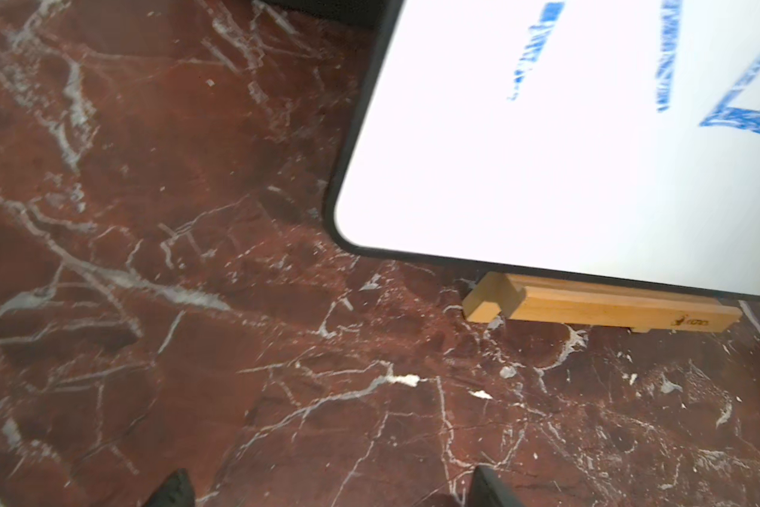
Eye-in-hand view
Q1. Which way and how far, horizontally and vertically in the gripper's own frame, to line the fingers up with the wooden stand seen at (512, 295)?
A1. 3.9 in right, then 1.1 in down.

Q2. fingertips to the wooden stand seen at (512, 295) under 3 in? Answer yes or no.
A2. No.

